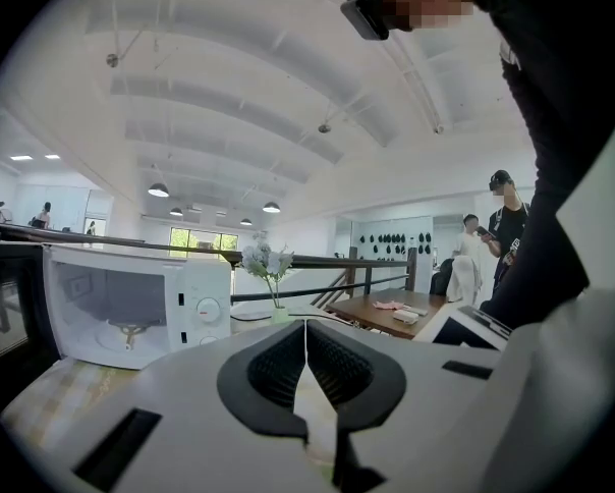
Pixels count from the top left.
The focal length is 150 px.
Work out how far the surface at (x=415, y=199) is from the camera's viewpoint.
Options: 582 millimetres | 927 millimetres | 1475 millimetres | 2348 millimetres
2348 millimetres
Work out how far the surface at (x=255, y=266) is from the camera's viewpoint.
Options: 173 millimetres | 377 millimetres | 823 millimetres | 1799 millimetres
377 millimetres
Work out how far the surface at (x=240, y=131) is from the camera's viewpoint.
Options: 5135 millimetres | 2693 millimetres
2693 millimetres
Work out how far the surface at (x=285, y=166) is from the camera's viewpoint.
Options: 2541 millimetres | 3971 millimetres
3971 millimetres
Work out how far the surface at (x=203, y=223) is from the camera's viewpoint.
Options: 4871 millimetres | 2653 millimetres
4871 millimetres
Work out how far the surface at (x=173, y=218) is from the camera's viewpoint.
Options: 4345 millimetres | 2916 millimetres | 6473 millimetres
4345 millimetres
